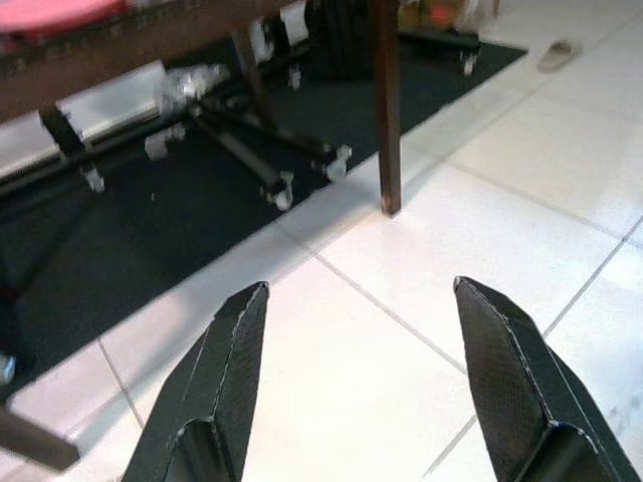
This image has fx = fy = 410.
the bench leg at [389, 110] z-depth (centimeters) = 87
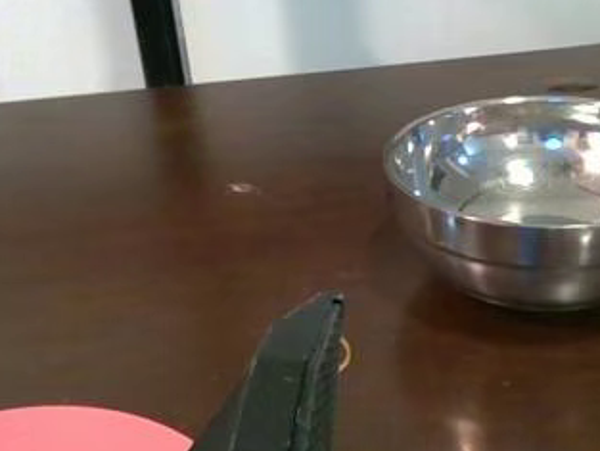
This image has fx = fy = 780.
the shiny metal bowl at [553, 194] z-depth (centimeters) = 40
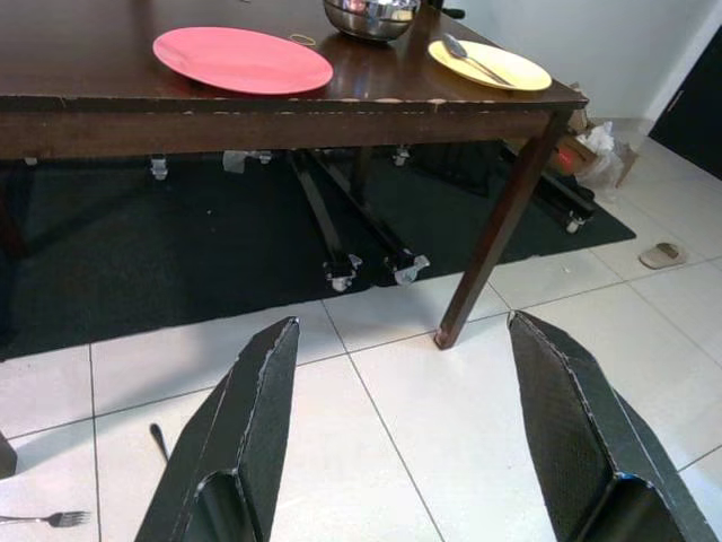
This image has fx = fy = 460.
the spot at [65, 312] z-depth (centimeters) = 97
